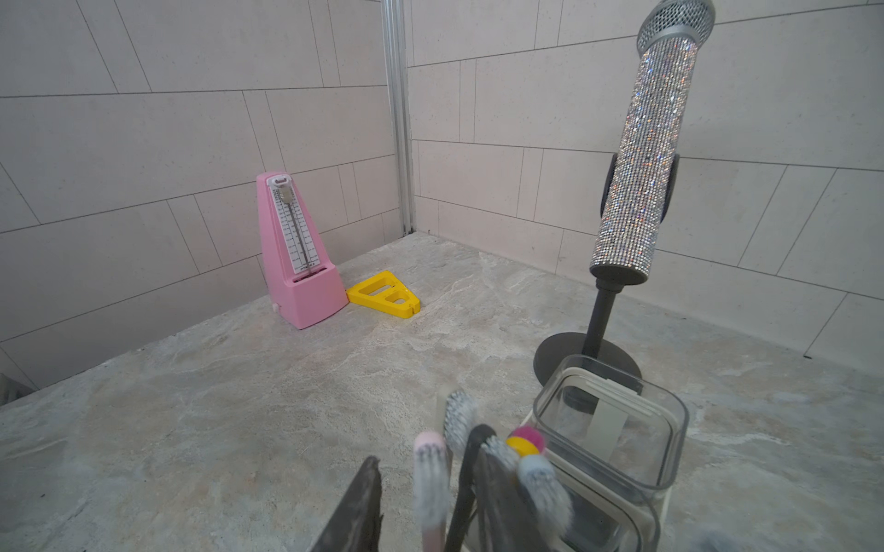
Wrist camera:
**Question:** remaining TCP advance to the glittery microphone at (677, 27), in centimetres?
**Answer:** around 23.8 centimetres

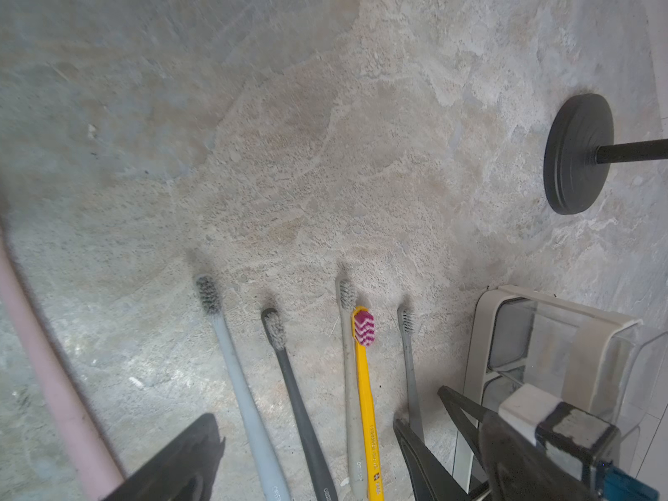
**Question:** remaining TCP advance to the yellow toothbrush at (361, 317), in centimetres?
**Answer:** around 8.9 centimetres

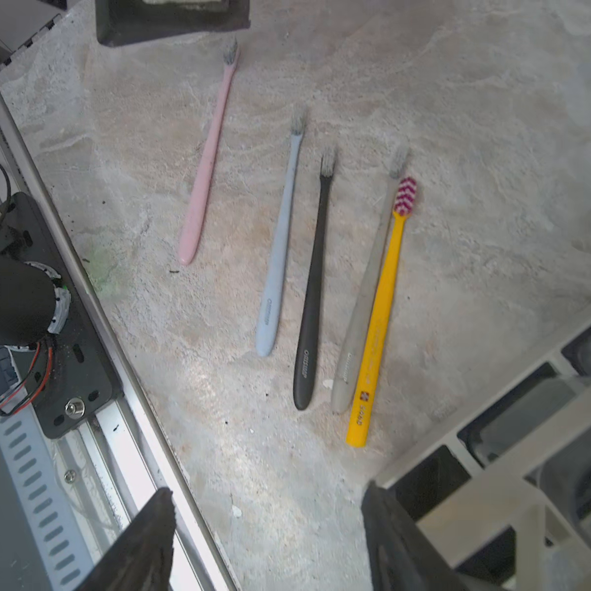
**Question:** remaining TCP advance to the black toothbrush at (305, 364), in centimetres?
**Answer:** around 13.8 centimetres

